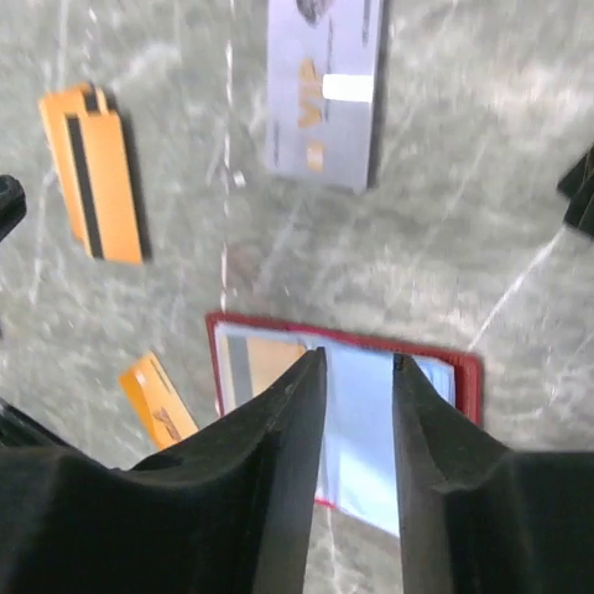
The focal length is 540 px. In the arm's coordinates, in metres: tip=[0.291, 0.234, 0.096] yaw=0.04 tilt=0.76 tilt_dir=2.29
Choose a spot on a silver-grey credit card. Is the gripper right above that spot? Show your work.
Silver-grey credit card: at (326, 31)
Spot straight below the gripper: (475, 285)
Error right in the picture ≈ -0.065 m
Error up in the picture ≈ 0.100 m
Picture right, in the arm's axes = (cos(yaw), sin(yaw)) = (cos(0.04), sin(0.04)) = (0.999, 0.040)
Picture up, in the arm's axes = (-sin(yaw), cos(yaw)) = (-0.040, 0.999)
Move = error right × picture right + error up × picture up = -0.065 × (0.999, 0.040) + 0.100 × (-0.040, 0.999) = (-0.069, 0.097) m
Target = tip + move = (0.291, 0.234) + (-0.069, 0.097) = (0.222, 0.331) m
Distance to move = √((-0.069)² + 0.097²) = 0.119 m
Lined up (within 0.02 m)? 0.119 ≥ 0.02, so no
